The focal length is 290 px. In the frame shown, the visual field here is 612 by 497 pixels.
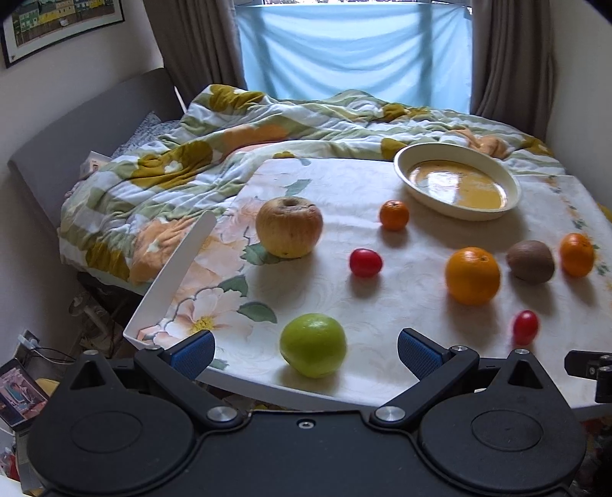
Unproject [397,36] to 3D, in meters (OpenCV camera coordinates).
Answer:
(0.474, -1.197, 1.064)

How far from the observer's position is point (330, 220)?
1.146 ft

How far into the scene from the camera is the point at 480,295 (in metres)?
0.221

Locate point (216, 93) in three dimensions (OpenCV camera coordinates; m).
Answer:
(-0.381, -0.734, 1.004)

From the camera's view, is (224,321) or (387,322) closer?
(387,322)

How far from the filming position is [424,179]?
38.3 cm

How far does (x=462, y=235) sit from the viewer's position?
307mm

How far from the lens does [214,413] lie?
0.061 m

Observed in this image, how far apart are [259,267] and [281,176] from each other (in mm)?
195

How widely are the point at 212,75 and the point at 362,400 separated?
1646 mm

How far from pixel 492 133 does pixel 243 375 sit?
1210mm

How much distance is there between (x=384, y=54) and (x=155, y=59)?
1.299 metres

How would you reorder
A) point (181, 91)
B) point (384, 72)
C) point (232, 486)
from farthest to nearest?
point (181, 91), point (384, 72), point (232, 486)

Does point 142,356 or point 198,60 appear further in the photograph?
point 198,60

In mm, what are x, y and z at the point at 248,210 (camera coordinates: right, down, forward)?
(-80, -78, 385)

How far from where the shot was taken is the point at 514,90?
93.8 centimetres

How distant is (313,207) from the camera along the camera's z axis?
28.8cm

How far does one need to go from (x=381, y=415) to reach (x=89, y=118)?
1393mm

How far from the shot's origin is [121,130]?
1.015 m

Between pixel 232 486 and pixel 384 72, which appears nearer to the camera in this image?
pixel 232 486

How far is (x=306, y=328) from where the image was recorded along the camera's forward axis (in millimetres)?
202

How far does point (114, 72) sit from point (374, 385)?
65.26 inches

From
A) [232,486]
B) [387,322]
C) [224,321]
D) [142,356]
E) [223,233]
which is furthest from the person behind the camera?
[223,233]
